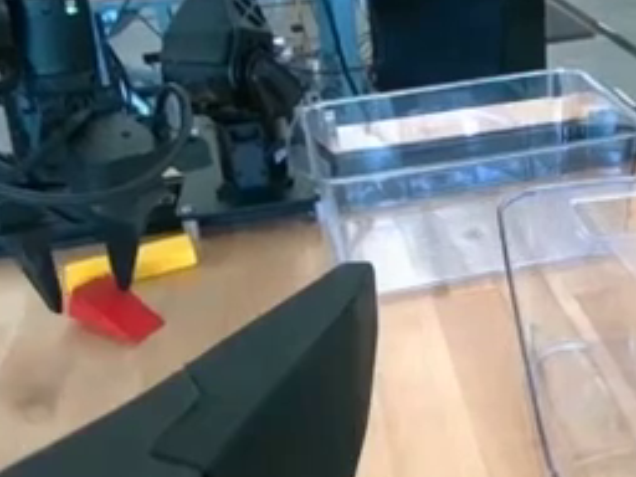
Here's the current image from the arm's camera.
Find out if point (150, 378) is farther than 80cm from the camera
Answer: nope
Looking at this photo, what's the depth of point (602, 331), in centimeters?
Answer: About 49.2cm.
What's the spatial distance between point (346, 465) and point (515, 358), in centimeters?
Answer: Straight line: 41.7cm.
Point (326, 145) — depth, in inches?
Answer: Approximately 26.2in.
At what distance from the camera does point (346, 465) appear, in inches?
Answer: Roughly 3.7in from the viewpoint.
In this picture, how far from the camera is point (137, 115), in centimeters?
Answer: About 53.2cm from the camera.
